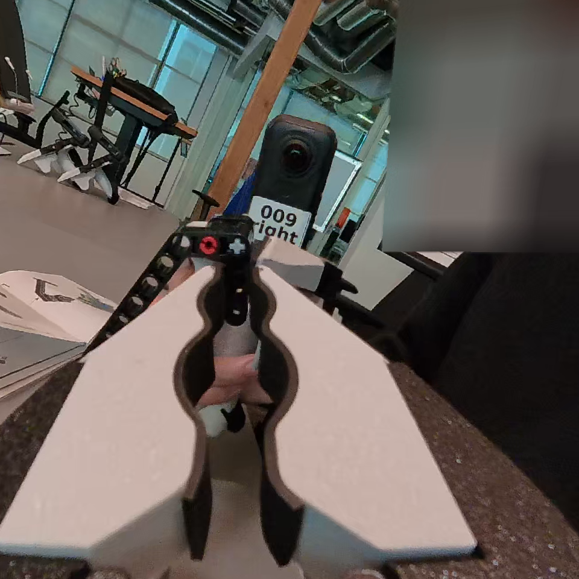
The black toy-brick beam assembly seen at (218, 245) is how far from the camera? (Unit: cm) Roughly 14.3 cm
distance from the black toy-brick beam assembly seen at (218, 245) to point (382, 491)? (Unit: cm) Roughly 9.0 cm
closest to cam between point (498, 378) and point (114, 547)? Point (114, 547)
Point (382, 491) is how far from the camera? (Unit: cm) Roughly 7.1 cm
